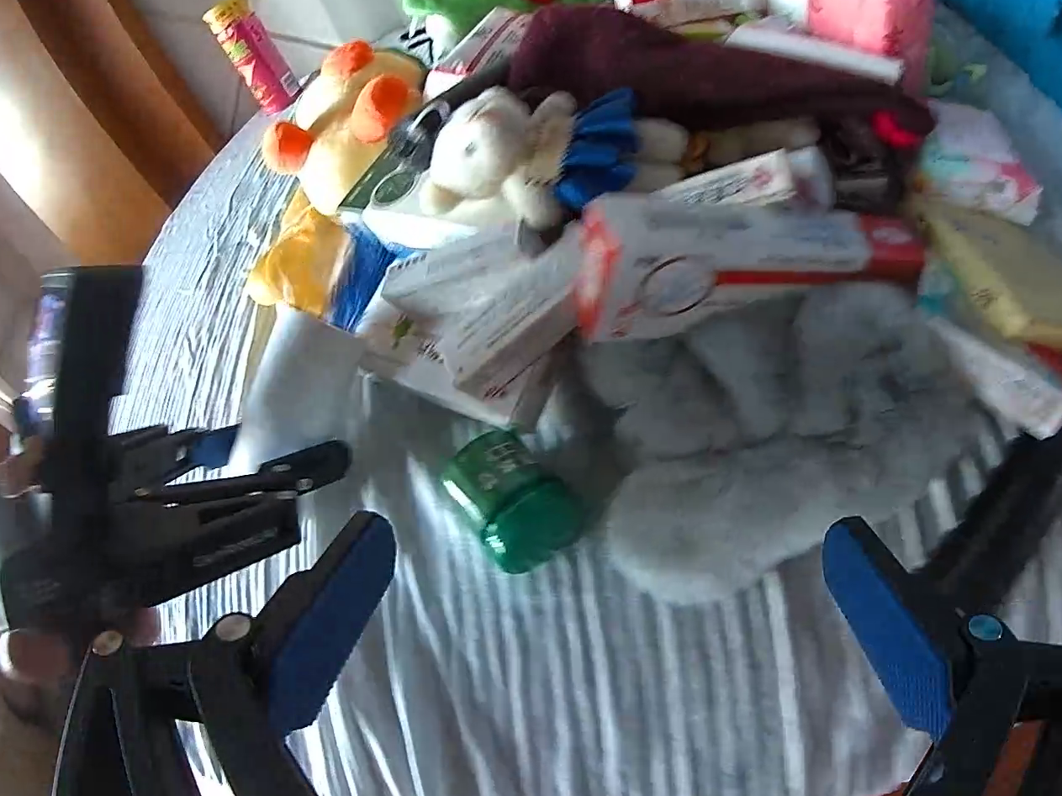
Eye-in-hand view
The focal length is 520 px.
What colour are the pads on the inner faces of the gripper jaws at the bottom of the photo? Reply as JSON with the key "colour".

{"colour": "blue"}

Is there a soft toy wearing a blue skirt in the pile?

Yes, a pale soft toy in the pile is wearing a blue skirt.

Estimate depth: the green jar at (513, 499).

It's 17.0 cm away.

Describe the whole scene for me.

A cluttered surface with a striped cover holds a pile of soft toys, cardboard boxes, cloth and small containers. The jaws of a gripper reach in from the bottom corners, and another dark gripper-like device is on the left. Part of the view is slightly blurred.

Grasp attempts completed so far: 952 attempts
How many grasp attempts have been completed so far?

952 grasp attempts have been completed so far.

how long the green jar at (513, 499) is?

Roughly 5.0 cm.

